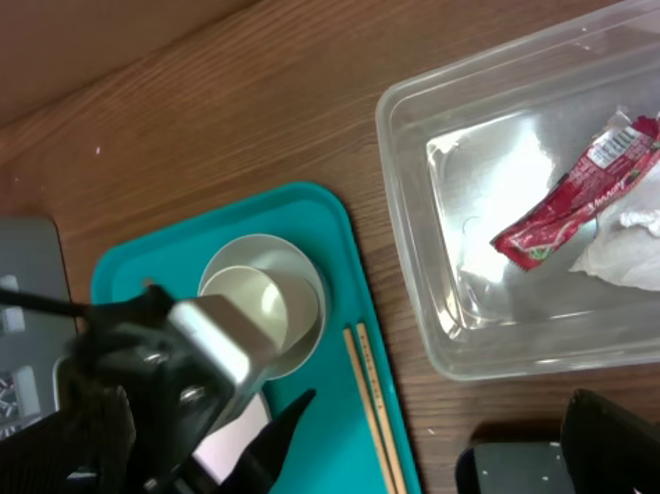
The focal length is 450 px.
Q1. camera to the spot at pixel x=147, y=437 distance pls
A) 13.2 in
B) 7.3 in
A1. B

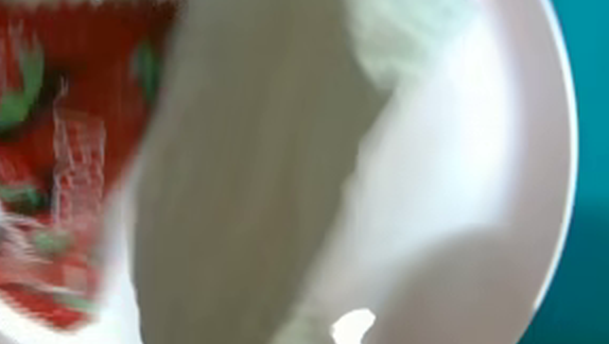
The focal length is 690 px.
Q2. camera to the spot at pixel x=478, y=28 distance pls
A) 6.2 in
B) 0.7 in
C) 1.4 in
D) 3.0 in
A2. A

